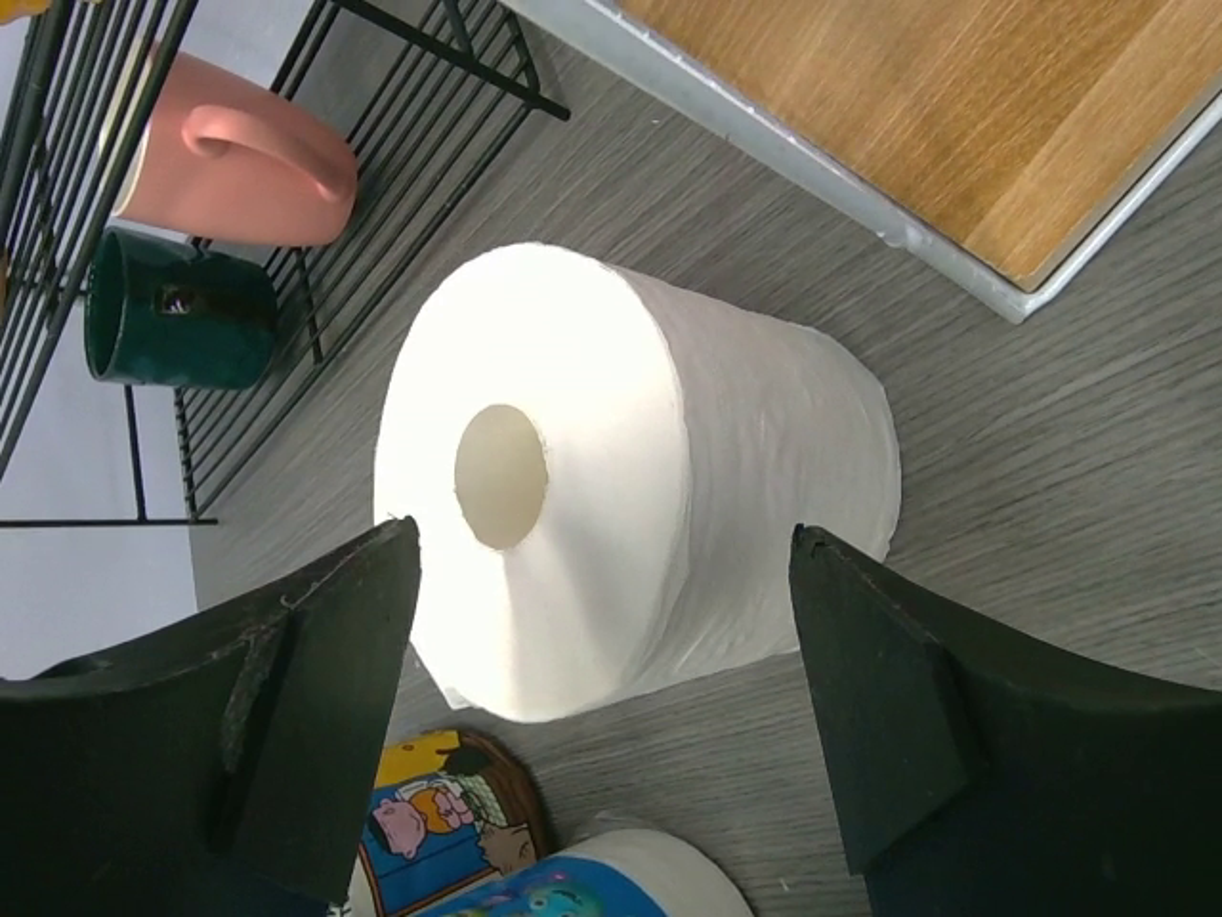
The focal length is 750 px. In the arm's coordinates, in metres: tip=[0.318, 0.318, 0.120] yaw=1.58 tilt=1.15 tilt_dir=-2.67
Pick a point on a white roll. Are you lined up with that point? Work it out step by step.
White roll: at (608, 444)
Where the gripper would land if it went straight down: (599, 547)
Gap right in the image ≈ 0.003 m
Gap up in the image ≈ 0.020 m
Image right, in the arm's axes = (cos(yaw), sin(yaw)) = (cos(1.58), sin(1.58)) = (-0.009, 1.000)
Image up, in the arm's axes = (-sin(yaw), cos(yaw)) = (-1.000, -0.009)
Move = gap right × image right + gap up × image up = 0.003 × (-0.009, 1.000) + 0.020 × (-1.000, -0.009) = (-0.020, 0.003) m
Target = tip + move = (0.318, 0.318) + (-0.020, 0.003) = (0.298, 0.321) m
Distance to move = √((-0.020)² + 0.003²) = 0.02022 m
Lined up (within 0.02 m)? 0.02022 ≥ 0.02, so no
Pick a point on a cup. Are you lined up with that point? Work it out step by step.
Cup: at (235, 163)
Where the gripper would land if it went straight down: (599, 547)
Gap right in the image ≈ -0.244 m
Gap up in the image ≈ 0.166 m
Image right, in the arm's axes = (cos(yaw), sin(yaw)) = (cos(1.58), sin(1.58)) = (-0.009, 1.000)
Image up, in the arm's axes = (-sin(yaw), cos(yaw)) = (-1.000, -0.009)
Move = gap right × image right + gap up × image up = -0.244 × (-0.009, 1.000) + 0.166 × (-1.000, -0.009) = (-0.164, -0.245) m
Target = tip + move = (0.318, 0.318) + (-0.164, -0.245) = (0.154, 0.073) m
Distance to move = √((-0.164)² + (-0.245)²) = 0.295 m
Lined up (within 0.02 m)? 0.295 ≥ 0.02, so no
